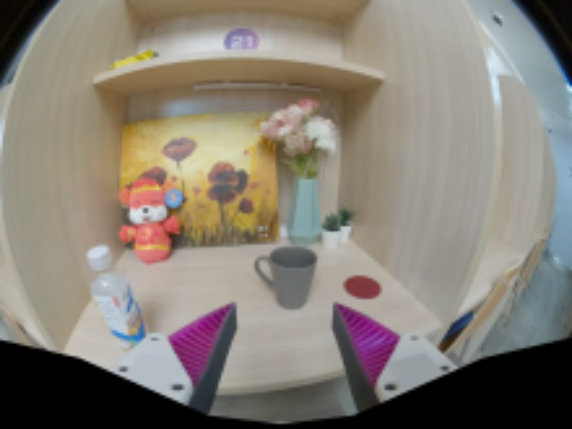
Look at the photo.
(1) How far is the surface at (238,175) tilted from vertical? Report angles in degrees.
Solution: 12
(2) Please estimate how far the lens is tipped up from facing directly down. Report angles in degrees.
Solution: 72
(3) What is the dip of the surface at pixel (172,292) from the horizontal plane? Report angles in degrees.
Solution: 0
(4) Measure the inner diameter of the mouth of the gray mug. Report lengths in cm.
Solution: 8.1
